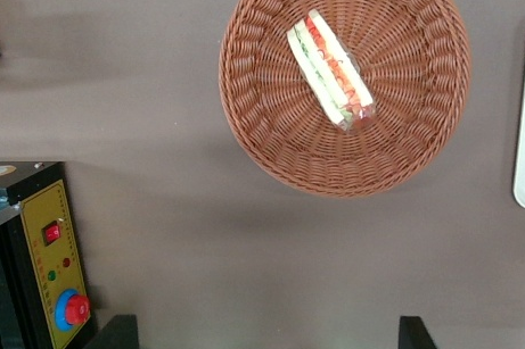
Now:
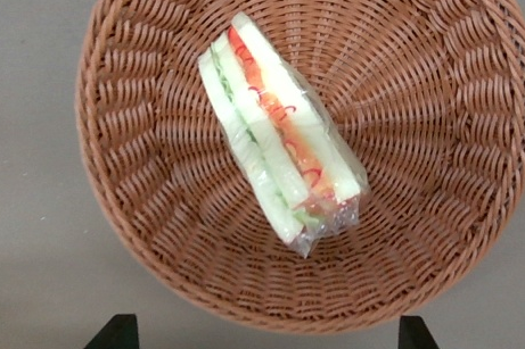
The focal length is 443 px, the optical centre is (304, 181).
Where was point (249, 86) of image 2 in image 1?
[318, 49]
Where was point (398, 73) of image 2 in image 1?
[396, 49]
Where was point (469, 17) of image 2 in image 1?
[436, 21]
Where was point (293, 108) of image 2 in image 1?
[341, 61]
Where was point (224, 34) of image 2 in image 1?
[302, 20]
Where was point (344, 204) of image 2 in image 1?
[365, 107]
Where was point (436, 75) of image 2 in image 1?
[418, 52]
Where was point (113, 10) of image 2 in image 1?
[249, 3]
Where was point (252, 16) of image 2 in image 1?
[318, 11]
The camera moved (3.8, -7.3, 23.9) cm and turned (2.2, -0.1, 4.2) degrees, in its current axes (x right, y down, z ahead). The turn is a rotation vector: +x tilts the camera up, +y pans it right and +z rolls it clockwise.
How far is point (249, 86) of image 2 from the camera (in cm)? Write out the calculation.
Same point in image 1: (318, 49)
Lens distortion: small
Corrected for the turn = (318, 49) rotated by (-2.2, 0.1, -4.2) degrees = (310, 67)
Shift in x = 310 - 249 = 61 px
Pixels from centre = 310 - 304 = 6 px
Depth = (focal length * move right - pixels from centre * move ahead) / shift = (443 * 3.8 - 6 * 23.9) / 61 = (1683.4 - 143.4) / 61 = 1540 / 61 = 25.2 cm
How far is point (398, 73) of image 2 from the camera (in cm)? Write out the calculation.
Same point in image 1: (396, 49)
Lens distortion: small
Corrected for the turn = (396, 49) rotated by (-2.2, 0.1, -4.2) degrees = (387, 61)
Shift in y = 61 - 73 = -12 px
Pixels from centre = 61 - 181 = -120 px
Depth = (focal length * move down - pixels from centre * move ahead) / shift = (443 * (-7.3) - (-120) * 23.9) / (-12) = (-3233.9 - (-2868)) / (-12) = -365.9 / (-12) = 30.5 cm
